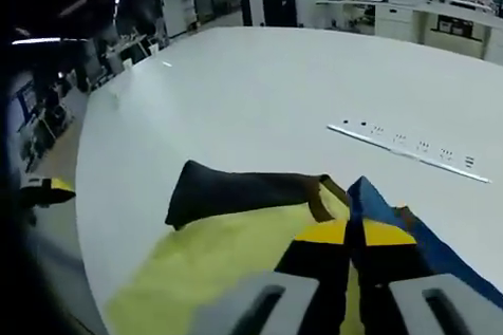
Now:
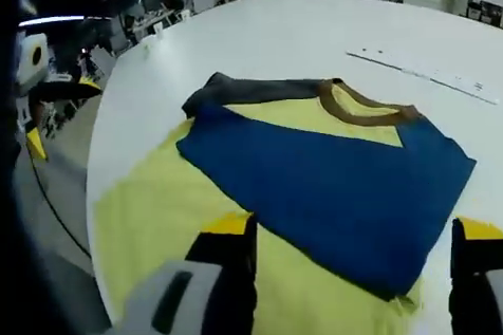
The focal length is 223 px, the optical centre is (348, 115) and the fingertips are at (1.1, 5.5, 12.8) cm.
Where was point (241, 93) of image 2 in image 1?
[223, 199]
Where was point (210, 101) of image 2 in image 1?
[193, 215]
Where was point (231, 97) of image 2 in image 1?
[214, 206]
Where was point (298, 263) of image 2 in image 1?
out of view
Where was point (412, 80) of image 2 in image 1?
[401, 163]
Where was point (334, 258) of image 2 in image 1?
out of view
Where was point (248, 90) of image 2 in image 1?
[231, 194]
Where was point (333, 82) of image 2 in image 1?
[320, 181]
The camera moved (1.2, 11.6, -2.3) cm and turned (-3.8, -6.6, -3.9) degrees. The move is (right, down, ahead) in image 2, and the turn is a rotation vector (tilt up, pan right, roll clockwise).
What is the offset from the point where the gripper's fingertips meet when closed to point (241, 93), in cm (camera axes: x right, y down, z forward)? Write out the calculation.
Same point in image 1: (223, 199)
Lens distortion: too large to triangulate
Depth by eye ≈ 29.4 cm
Right of the camera ≈ -15.5 cm
Down from the camera ≈ -3.2 cm
Offset = (right, down, depth) - fingertips = (-15.5, -3.2, 29.4) - (1.1, 5.5, 12.8) = (-16.6, -8.7, 16.6) cm
Between the fingers? no
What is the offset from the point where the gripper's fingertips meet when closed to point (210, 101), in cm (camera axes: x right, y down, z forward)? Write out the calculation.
Same point in image 1: (193, 215)
Lens distortion: too large to triangulate
Depth by eye ≈ 26.8 cm
Right of the camera ≈ -19.3 cm
Down from the camera ≈ -1.9 cm
Offset = (right, down, depth) - fingertips = (-19.3, -1.9, 26.8) - (1.1, 5.5, 12.8) = (-20.4, -7.4, 14.0) cm
Between the fingers? no
